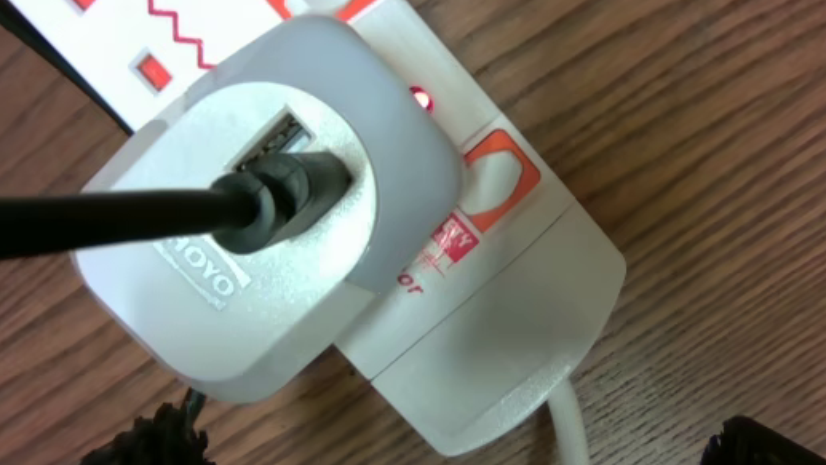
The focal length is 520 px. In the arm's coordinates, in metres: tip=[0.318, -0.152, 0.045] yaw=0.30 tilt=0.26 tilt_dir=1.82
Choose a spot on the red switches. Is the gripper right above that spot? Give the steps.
Red switches: pixel (499, 170)
Going straight down, the gripper lands at: (466, 381)
Gap right in the image ≈ 0.007 m
Gap up in the image ≈ 0.049 m
Image right, in the arm's axes = (cos(yaw), sin(yaw)) = (cos(0.30), sin(0.30)) = (0.955, 0.296)
Image up, in the arm's axes = (-sin(yaw), cos(yaw)) = (-0.296, 0.955)
Move = gap right × image right + gap up × image up = 0.007 × (0.955, 0.296) + 0.049 × (-0.296, 0.955) = (-0.008, 0.049) m
Target = tip + move = (0.318, -0.152) + (-0.008, 0.049) = (0.310, -0.103) m
Distance to move = √((-0.008)² + 0.049²) = 0.050 m
Lined up (within 0.02 m)? 0.050 ≥ 0.02, so no
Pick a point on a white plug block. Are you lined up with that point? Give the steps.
White plug block: pixel (289, 286)
Going straight down, the gripper lands at: (466, 381)
Gap right in the image ≈ -0.029 m
Gap up in the image ≈ 0.031 m
Image right, in the arm's axes = (cos(yaw), sin(yaw)) = (cos(0.30), sin(0.30)) = (0.955, 0.296)
Image up, in the arm's axes = (-sin(yaw), cos(yaw)) = (-0.296, 0.955)
Move = gap right × image right + gap up × image up = -0.029 × (0.955, 0.296) + 0.031 × (-0.296, 0.955) = (-0.037, 0.021) m
Target = tip + move = (0.318, -0.152) + (-0.037, 0.021) = (0.281, -0.131) m
Distance to move = √((-0.037)² + 0.021²) = 0.043 m
Lined up (within 0.02 m)? 0.043 ≥ 0.02, so no
